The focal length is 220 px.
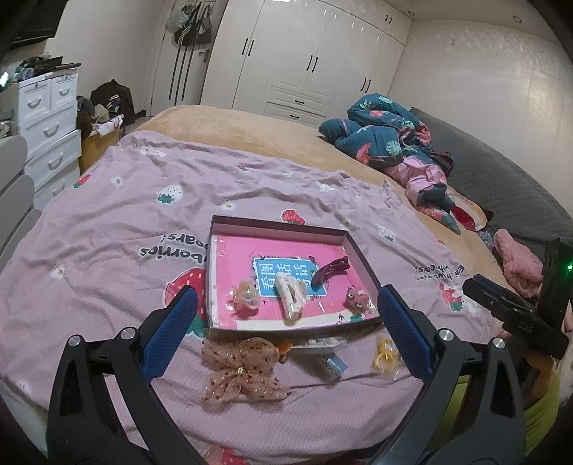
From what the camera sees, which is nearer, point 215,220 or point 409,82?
point 215,220

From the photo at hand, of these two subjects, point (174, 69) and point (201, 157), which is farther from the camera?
point (174, 69)

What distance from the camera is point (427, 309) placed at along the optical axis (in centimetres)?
39.1

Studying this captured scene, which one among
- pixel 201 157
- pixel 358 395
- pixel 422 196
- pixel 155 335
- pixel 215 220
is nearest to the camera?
pixel 155 335

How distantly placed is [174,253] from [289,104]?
2.64m

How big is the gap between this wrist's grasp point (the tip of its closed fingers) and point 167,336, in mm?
76

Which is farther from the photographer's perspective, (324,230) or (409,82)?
(409,82)

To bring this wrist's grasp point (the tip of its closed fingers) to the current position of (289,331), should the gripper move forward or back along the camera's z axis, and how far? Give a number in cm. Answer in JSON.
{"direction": "forward", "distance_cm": 12.8}

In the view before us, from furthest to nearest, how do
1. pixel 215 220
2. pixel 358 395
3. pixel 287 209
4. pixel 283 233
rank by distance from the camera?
pixel 287 209 > pixel 283 233 > pixel 215 220 > pixel 358 395

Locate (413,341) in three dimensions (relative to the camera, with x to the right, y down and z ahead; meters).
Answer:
(0.051, 0.046, 0.069)

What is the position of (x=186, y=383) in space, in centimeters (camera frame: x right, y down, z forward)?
(-11.4, 17.8, 18.7)

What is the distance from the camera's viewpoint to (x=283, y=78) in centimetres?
220.3

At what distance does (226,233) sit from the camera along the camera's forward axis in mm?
418

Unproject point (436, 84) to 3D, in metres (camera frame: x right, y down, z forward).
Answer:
(1.715, -1.644, 1.667)

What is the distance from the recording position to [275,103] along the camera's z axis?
2.40m

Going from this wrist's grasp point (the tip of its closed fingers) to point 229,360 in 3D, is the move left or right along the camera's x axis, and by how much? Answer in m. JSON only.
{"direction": "left", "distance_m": 0.065}

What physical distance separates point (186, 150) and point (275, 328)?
2.052 feet

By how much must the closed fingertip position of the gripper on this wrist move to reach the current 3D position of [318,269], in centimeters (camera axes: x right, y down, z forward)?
(6.1, 4.3, 27.1)

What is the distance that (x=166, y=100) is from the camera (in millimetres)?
2479

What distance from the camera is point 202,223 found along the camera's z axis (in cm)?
41.1

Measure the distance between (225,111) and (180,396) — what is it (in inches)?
65.33

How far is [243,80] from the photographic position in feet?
7.00

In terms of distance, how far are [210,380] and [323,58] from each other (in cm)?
299.4

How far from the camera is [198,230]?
389 mm

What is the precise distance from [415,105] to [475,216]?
67.78 inches

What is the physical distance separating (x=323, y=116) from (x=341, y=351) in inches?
113.28

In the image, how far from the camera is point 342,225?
56.5 cm
